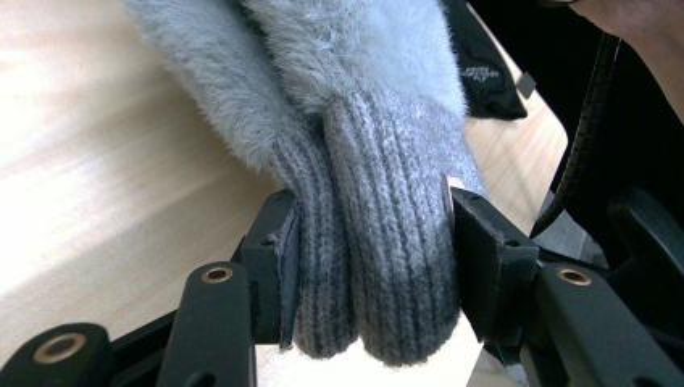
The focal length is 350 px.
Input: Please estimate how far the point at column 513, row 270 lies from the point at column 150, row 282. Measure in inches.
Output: 5.2 inches
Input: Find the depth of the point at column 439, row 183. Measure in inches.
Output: 3.5 inches
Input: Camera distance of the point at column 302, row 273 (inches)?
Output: 3.4 inches
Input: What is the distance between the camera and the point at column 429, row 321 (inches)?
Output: 3.2 inches
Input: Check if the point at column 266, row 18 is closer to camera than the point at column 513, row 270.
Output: Nope
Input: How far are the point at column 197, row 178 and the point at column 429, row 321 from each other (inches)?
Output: 5.0 inches
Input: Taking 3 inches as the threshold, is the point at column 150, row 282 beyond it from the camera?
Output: Yep
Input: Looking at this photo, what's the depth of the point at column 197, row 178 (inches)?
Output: 6.5 inches
